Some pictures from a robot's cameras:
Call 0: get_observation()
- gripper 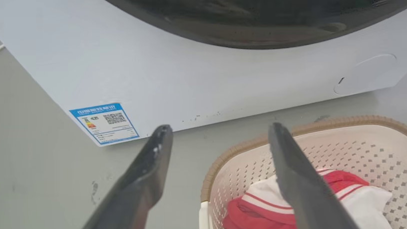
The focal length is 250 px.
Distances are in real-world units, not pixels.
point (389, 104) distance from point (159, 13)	529 mm
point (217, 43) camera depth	266 mm
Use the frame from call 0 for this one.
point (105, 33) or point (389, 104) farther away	point (389, 104)
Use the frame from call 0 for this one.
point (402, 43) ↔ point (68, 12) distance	482 mm
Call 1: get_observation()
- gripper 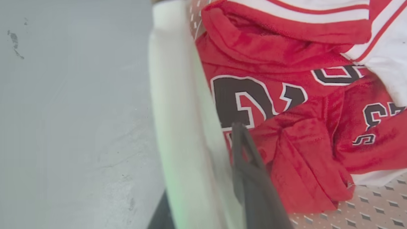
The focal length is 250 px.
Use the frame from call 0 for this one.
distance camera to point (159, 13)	231 mm
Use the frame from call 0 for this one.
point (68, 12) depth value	252 mm
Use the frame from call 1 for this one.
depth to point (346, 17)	194 mm
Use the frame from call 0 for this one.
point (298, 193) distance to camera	72 mm
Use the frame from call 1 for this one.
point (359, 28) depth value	192 mm
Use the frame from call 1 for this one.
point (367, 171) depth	210 mm
